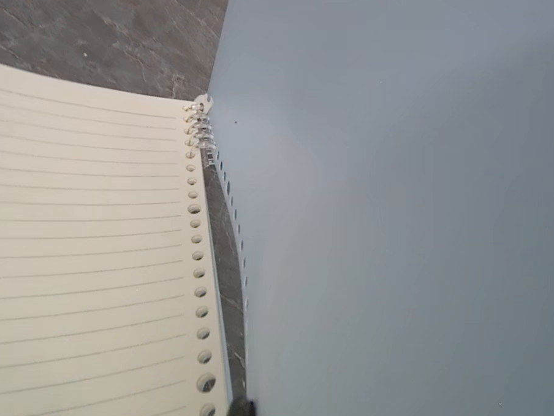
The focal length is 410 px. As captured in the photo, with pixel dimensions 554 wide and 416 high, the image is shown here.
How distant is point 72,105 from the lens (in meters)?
0.228

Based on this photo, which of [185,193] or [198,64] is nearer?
[185,193]

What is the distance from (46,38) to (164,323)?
172 mm

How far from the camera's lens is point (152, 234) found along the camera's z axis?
0.225m

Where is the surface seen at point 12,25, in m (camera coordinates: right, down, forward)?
(-0.154, -0.099, 0.226)

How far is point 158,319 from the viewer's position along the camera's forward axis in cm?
21.0

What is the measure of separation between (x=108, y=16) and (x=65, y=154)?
4.20 inches

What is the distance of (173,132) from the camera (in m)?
0.260

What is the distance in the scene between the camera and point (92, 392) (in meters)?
0.182

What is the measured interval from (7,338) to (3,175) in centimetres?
7.3

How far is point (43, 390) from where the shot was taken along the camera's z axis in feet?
0.565

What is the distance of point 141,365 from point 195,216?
3.21 inches

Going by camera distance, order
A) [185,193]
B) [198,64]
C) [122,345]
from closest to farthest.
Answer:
[122,345]
[185,193]
[198,64]

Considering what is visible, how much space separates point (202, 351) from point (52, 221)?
98 millimetres

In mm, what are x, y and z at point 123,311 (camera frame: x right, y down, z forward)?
(-76, 47, 202)

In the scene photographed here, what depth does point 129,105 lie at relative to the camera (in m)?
0.250

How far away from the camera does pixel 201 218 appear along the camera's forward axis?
24.6 cm

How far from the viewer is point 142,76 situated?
0.867 feet

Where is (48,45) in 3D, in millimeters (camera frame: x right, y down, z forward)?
(-137, -91, 233)

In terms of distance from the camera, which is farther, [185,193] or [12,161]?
[185,193]

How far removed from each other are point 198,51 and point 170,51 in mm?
24

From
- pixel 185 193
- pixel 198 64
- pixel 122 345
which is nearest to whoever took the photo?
pixel 122 345

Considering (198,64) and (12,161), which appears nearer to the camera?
(12,161)
